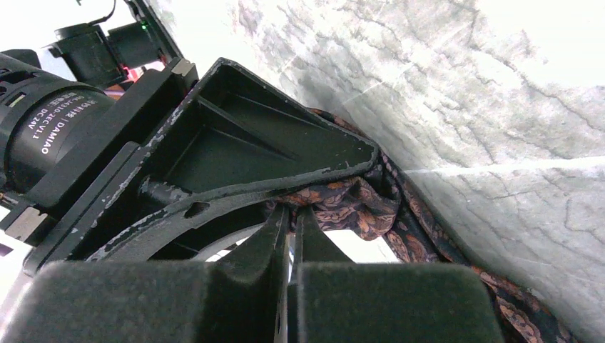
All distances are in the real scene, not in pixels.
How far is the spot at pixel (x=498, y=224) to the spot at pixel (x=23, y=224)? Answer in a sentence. The spot at pixel (x=498, y=224) and the spot at pixel (x=23, y=224) sit about 148 millimeters from each other.
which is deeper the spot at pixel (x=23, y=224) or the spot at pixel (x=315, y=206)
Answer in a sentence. Seen from the camera, of the spot at pixel (x=23, y=224) and the spot at pixel (x=315, y=206) the further one is the spot at pixel (x=315, y=206).
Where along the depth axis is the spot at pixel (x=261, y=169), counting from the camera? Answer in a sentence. The camera depth at the spot at pixel (x=261, y=169) is 124 millimeters.
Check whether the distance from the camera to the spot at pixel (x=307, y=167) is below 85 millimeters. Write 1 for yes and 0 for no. 0
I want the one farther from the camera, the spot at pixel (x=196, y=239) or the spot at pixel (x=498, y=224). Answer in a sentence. Out of the spot at pixel (x=196, y=239) and the spot at pixel (x=498, y=224), the one further from the camera is the spot at pixel (x=196, y=239).
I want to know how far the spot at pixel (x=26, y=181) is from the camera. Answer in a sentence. Along the camera's viewing axis, the spot at pixel (x=26, y=181) is 125 millimeters out.
